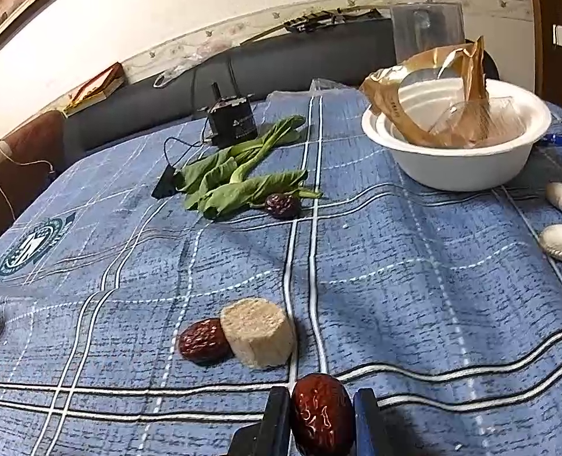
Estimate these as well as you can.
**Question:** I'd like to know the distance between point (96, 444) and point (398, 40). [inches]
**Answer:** Somewhere around 17.5 in.

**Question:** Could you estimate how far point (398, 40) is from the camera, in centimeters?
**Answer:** 35.0 cm from the camera.

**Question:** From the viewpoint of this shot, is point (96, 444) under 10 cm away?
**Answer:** No.

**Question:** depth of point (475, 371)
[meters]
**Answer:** That's 0.124 m.

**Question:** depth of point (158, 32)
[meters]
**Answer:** Somewhere near 1.397 m.

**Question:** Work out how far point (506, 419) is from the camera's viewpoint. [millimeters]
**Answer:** The camera is 103 mm from point (506, 419).

